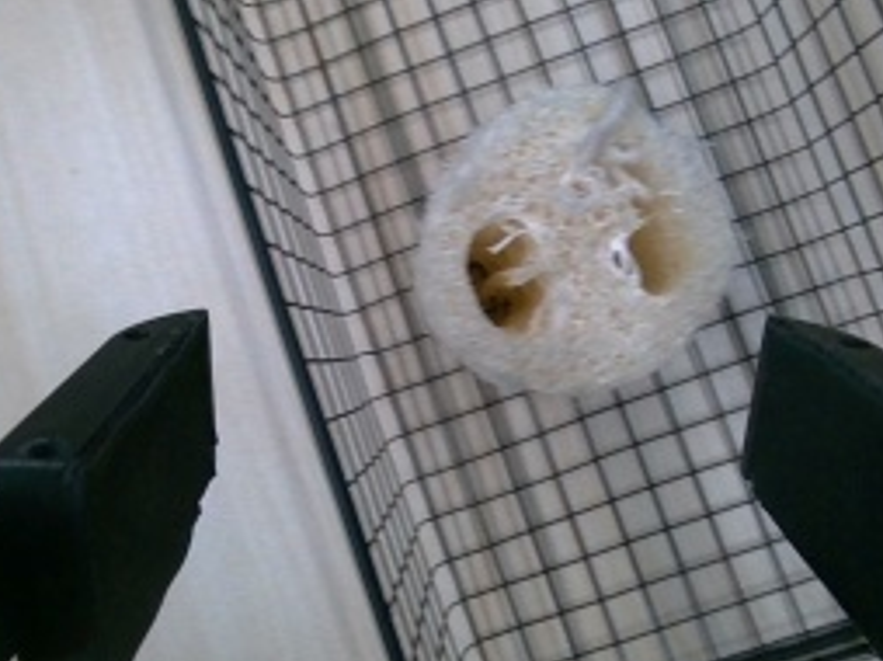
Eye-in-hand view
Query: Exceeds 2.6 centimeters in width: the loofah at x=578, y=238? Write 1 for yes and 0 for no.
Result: 1
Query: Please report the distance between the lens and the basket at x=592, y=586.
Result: Close to 22.3 centimeters.
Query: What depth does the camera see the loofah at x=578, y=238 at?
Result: Looks like 14.9 centimeters.
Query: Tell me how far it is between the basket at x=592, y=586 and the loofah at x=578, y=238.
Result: Close to 12.4 centimeters.
